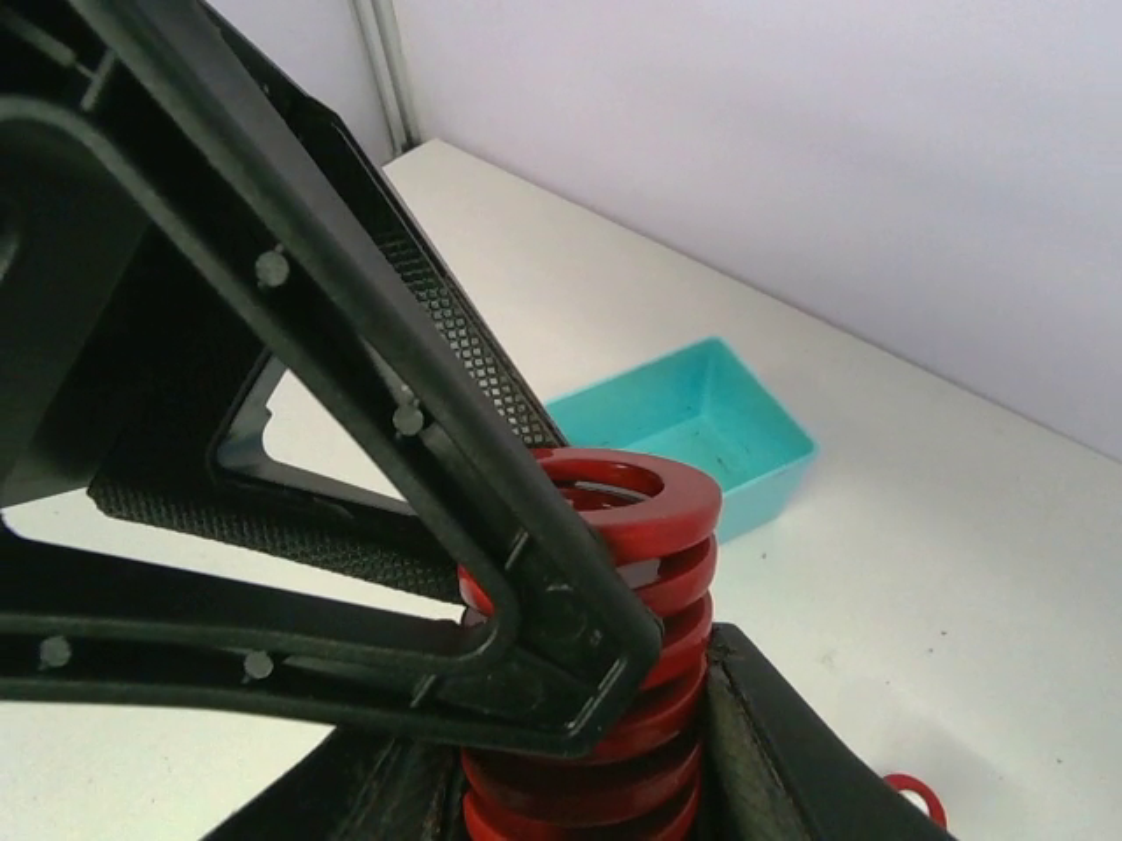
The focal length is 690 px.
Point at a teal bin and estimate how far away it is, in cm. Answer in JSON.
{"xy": [691, 407], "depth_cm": 48.0}
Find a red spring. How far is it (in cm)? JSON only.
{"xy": [649, 752], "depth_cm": 7.5}
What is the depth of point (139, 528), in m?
0.463
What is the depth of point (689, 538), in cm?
7.6
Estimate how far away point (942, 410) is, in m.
0.494
